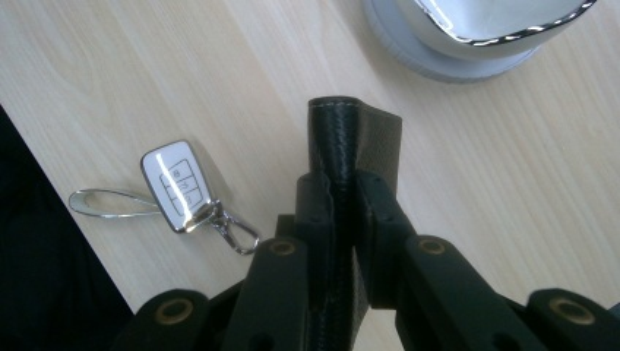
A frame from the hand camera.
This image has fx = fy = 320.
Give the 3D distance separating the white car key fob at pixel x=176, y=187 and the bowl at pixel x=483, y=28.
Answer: 270 millimetres
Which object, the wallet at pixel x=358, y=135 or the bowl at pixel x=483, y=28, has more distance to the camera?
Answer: The bowl
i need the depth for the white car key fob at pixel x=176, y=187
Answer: 229 millimetres
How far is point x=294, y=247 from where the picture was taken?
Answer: 70 millimetres
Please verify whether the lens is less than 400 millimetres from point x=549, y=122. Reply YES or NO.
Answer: YES
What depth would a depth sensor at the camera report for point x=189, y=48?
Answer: 254 millimetres
